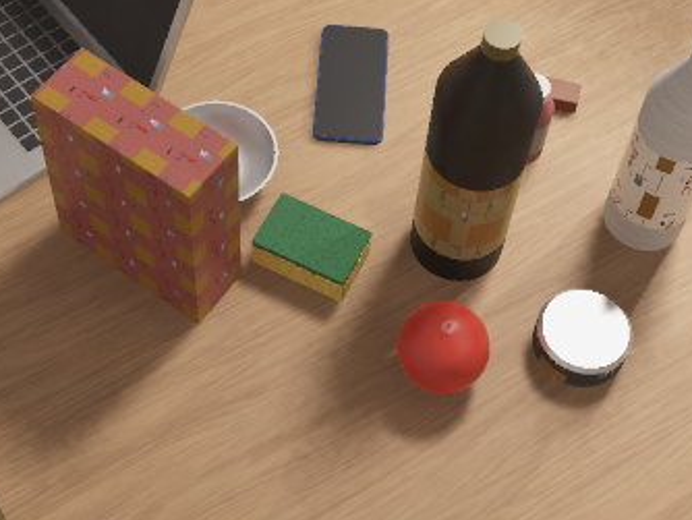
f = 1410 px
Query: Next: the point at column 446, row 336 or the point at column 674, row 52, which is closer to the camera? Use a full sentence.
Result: Between the point at column 446, row 336 and the point at column 674, row 52, the lens is nearest to the point at column 446, row 336.
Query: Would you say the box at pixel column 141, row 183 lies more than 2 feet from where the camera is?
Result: Yes
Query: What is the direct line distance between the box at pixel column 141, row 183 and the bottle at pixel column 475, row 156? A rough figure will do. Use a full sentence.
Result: A string stretched from the box at pixel column 141, row 183 to the bottle at pixel column 475, row 156 would measure 1 foot.
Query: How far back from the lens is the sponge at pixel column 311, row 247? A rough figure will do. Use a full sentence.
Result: The estimated depth of the sponge at pixel column 311, row 247 from the camera is 4 feet.
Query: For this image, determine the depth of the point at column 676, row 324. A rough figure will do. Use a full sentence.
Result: The camera sees the point at column 676, row 324 at a depth of 4 feet.
